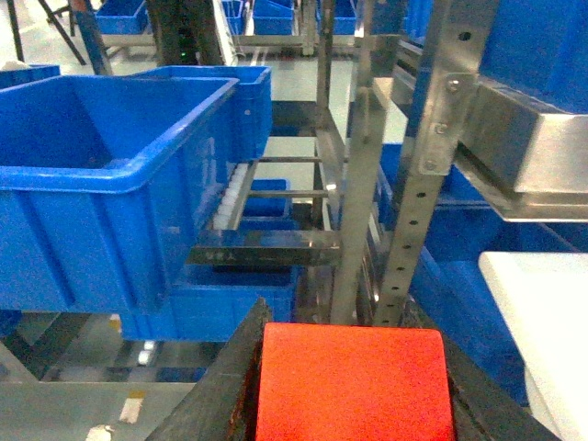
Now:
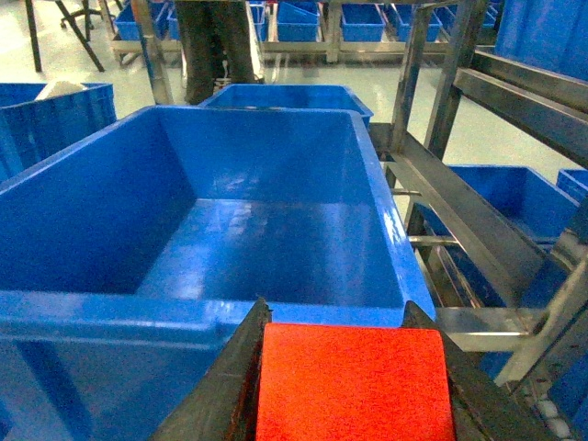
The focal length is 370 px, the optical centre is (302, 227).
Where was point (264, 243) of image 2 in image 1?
hidden
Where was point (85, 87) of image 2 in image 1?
[29, 66]
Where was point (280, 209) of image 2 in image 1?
hidden
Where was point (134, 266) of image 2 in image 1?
hidden
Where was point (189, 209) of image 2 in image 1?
[104, 165]
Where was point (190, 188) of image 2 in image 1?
[107, 150]
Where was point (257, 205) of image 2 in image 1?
hidden
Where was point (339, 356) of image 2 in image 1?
moved
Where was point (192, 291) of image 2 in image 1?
hidden
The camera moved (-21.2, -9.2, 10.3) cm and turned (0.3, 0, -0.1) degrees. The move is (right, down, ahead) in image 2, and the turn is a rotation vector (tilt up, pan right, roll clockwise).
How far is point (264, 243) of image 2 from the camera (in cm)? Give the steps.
In image 1: hidden, so can't triangulate
Estimated depth: about 57.2 cm
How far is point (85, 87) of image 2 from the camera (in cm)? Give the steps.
In image 1: (29, 66)
Lens distortion: small
Corrected for the turn = (29, 66) rotated by (-0.3, 0, 0.1) degrees = (30, 68)
Disparity in x = 30 - 85 = -55 px
Pixels from centre = 30 - 302 = -272 px
Depth = (focal length * move right - pixels from centre * move ahead) / disparity = (370 * (-21.2) - (-272) * 10.3) / (-55) = (-7844 - (-2801.6)) / (-55) = -5042.4 / (-55) = 91.7 cm
